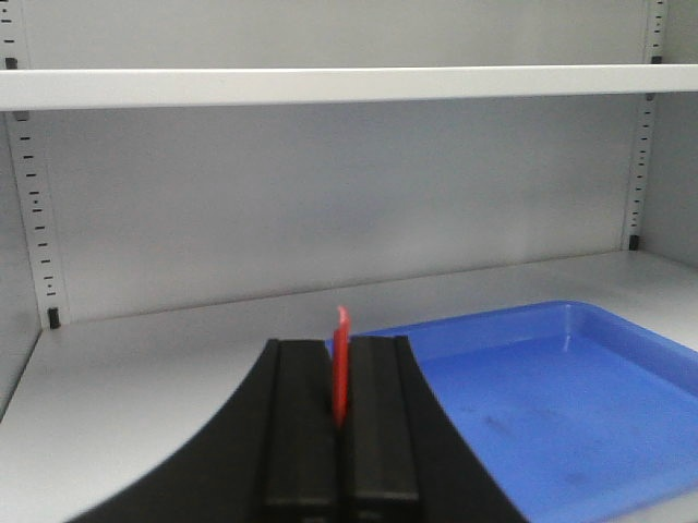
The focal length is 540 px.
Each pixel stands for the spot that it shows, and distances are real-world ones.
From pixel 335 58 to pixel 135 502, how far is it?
2.136ft

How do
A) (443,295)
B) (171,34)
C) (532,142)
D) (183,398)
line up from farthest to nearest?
(532,142) → (443,295) → (171,34) → (183,398)

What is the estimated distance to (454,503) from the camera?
0.067 meters

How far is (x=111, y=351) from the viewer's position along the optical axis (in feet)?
1.875

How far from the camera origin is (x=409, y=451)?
0.261ft

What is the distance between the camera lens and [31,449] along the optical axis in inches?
16.48

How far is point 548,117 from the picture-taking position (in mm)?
779

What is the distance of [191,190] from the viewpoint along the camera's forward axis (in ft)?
2.131

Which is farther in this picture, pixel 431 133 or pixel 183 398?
pixel 431 133

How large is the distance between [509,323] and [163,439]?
1.169 feet

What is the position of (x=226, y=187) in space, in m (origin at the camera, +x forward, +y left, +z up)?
(0.662, 0.134, 0.062)

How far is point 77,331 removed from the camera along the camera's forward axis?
619 millimetres

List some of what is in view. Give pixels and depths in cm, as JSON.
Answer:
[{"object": "blue tray", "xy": [567, 393], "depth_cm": 47.4}, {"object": "red spoon", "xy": [340, 372], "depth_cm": 9.9}]

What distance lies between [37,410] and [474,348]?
411mm

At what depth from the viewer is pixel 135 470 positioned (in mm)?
395

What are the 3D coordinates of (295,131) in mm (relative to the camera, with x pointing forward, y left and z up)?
(672, 50, 134)

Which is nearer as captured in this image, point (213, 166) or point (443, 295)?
point (213, 166)

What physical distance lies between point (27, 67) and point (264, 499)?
0.621m
